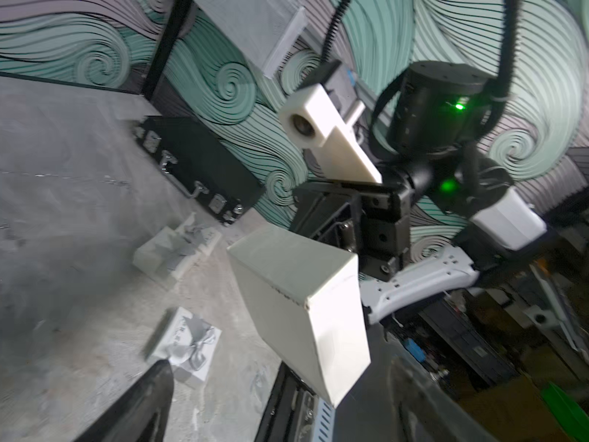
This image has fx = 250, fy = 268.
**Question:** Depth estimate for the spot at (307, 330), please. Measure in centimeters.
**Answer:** 11.0 centimeters or so.

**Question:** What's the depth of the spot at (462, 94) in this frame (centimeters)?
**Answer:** I'd estimate 19.6 centimeters.

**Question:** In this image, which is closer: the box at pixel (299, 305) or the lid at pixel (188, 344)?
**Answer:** The box, by the look of it.

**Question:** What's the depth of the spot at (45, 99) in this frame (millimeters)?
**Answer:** 455 millimeters or so.

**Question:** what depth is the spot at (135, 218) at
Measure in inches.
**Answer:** It's 16.5 inches away.

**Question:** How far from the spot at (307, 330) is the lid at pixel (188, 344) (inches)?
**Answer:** 11.0 inches

